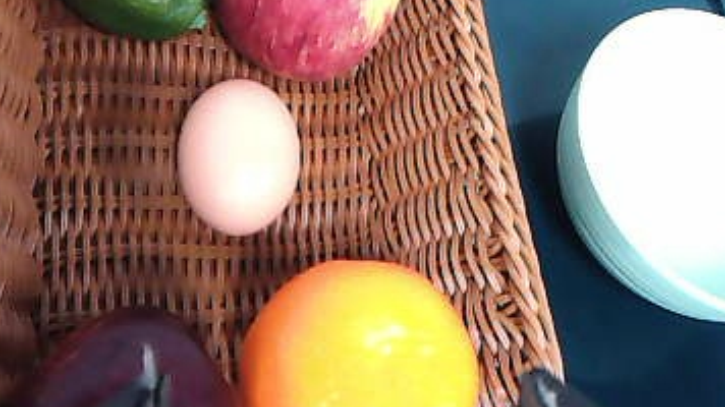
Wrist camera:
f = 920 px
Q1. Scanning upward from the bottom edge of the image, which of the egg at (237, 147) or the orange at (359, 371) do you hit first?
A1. the orange

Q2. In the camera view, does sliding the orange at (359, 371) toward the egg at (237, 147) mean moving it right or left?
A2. left

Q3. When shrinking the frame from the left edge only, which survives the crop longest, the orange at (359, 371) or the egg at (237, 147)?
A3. the orange

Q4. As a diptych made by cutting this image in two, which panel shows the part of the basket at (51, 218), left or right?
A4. left

